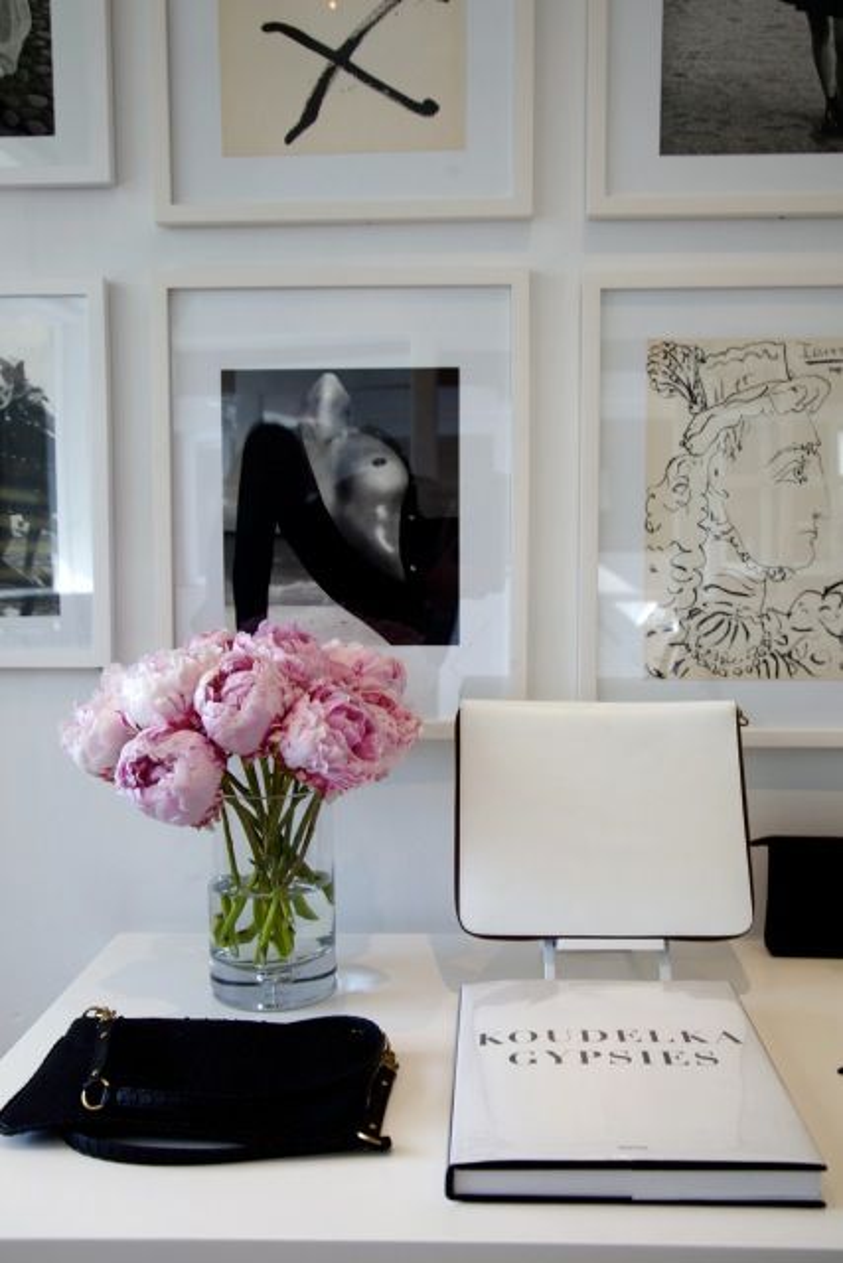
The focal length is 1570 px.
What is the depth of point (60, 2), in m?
1.61
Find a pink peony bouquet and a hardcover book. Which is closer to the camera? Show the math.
Pink peony bouquet: pixel (247, 748), depth ~ 137.1 cm
Hardcover book: pixel (620, 1100), depth ~ 122.9 cm
Compare the depths: 122.9 < 137.1
Answer: hardcover book
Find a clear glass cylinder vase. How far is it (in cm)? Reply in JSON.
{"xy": [273, 904], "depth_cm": 144.8}
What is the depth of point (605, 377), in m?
1.62
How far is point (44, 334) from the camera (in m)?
1.65
